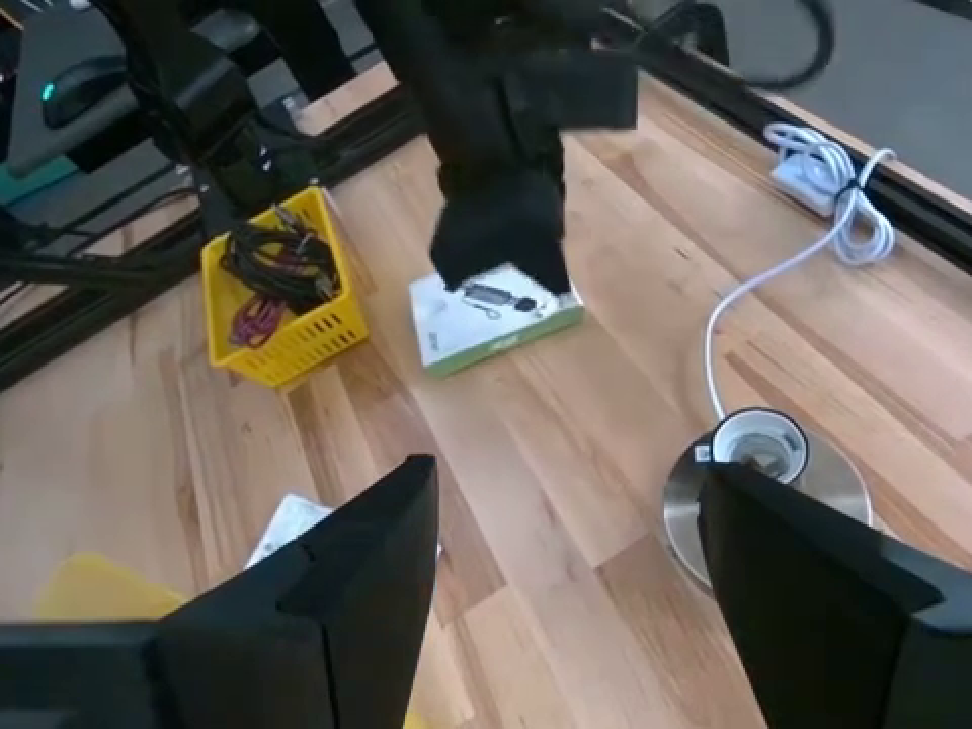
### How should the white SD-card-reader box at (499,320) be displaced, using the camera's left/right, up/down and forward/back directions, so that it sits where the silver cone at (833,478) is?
168 mm right, then 87 mm down, then 136 mm back

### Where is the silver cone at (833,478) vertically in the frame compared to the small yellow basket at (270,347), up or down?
down

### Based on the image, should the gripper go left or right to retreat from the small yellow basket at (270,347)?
right

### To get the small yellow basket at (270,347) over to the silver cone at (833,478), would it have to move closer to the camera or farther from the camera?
closer

